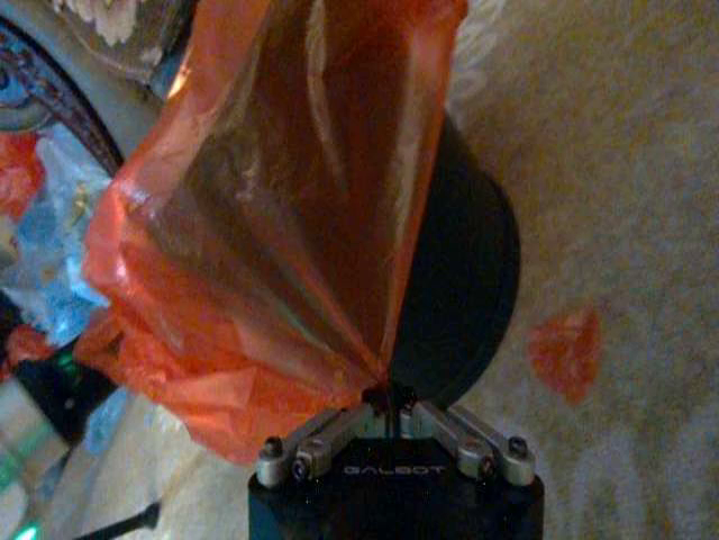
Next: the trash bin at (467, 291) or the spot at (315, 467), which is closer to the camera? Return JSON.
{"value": "spot at (315, 467)"}
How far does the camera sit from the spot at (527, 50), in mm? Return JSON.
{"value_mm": 415}
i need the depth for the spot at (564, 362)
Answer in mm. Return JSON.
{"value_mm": 280}
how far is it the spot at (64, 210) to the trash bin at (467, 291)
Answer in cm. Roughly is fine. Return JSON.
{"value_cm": 110}
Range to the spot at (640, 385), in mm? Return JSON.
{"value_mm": 244}
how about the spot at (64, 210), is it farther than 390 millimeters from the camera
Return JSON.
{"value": true}
